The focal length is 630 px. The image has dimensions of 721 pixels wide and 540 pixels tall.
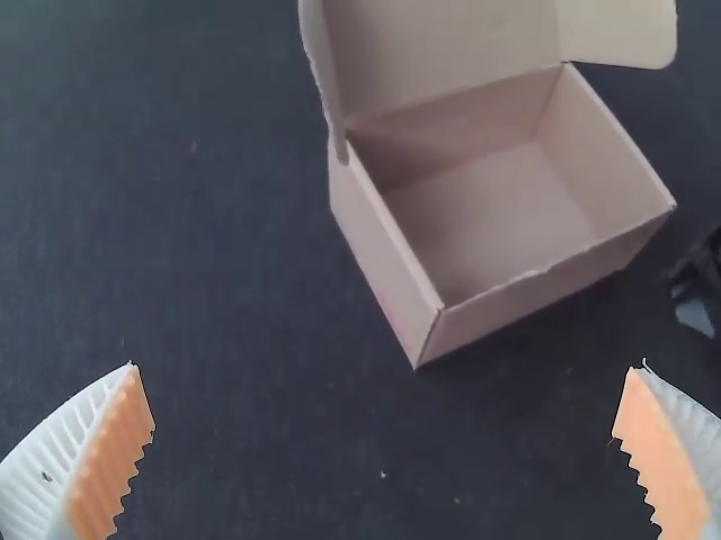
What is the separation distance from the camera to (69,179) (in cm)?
41.6

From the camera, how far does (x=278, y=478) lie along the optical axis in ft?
1.128

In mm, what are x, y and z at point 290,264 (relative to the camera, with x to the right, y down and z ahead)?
(-64, -11, 403)

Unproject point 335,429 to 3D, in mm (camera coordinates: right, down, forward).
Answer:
(-32, 88, 360)

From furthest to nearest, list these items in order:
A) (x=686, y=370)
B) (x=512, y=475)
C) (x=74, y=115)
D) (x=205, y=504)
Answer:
(x=74, y=115) > (x=686, y=370) > (x=512, y=475) > (x=205, y=504)

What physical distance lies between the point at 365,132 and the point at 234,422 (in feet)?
0.623

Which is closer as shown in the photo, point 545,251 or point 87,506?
point 87,506

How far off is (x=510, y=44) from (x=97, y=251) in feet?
1.021

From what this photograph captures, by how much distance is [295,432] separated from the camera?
1.171 feet

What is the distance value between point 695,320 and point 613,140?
6.07 inches

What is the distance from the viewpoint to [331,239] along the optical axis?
41.4 centimetres

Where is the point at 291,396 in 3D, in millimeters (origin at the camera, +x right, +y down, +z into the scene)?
(-59, 69, 366)

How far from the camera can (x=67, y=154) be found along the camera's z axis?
425 millimetres

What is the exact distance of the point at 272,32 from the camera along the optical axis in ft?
1.632

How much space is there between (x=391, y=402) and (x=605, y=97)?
1.090 feet

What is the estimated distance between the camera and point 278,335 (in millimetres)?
382

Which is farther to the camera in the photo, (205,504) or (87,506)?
(205,504)

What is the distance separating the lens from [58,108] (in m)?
0.445

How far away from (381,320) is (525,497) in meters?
0.145

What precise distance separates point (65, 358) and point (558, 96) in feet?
1.261

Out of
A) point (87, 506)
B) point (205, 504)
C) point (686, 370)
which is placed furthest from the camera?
point (686, 370)

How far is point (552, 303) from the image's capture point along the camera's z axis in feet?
1.342

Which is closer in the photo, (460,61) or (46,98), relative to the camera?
(460,61)
